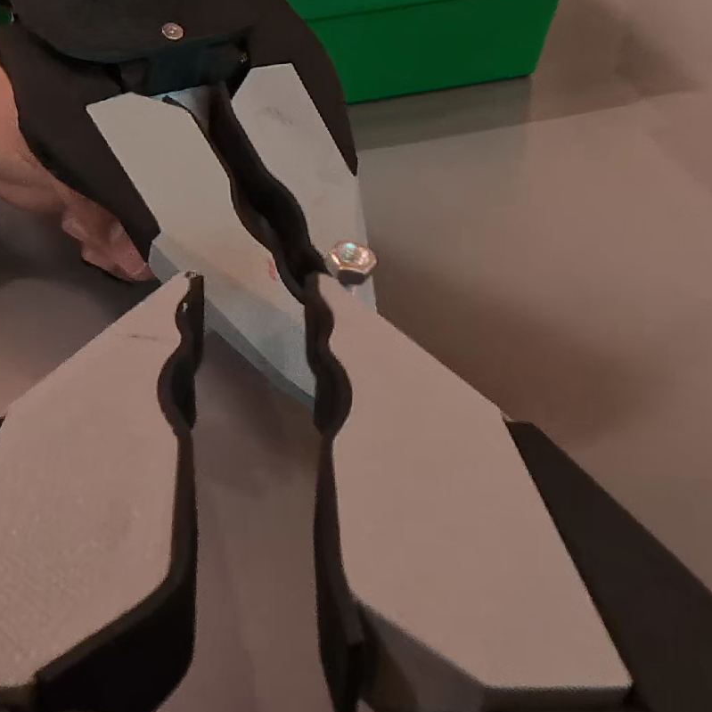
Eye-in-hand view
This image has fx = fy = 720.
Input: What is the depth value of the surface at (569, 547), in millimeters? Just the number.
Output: 81
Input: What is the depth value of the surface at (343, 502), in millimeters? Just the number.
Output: 83
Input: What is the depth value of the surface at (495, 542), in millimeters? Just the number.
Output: 81
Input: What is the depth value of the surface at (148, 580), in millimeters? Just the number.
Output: 71
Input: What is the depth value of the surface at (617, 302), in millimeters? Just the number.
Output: 291
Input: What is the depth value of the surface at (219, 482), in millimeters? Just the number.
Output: 230
